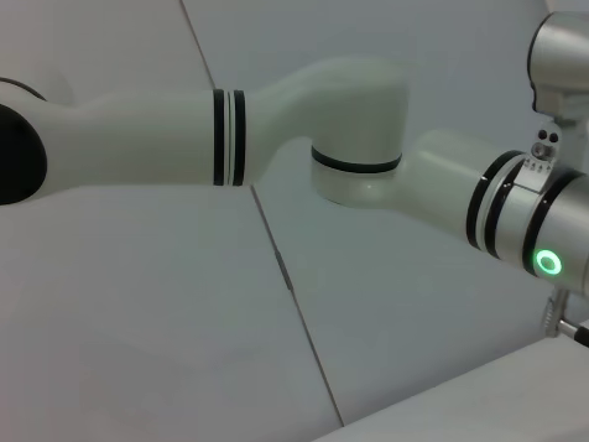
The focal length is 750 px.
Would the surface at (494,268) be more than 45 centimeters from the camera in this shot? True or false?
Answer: True.
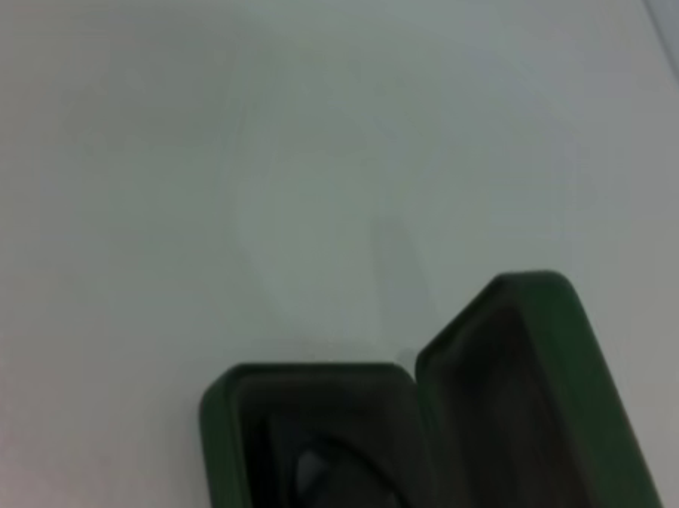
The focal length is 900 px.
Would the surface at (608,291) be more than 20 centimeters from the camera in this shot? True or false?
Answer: True.
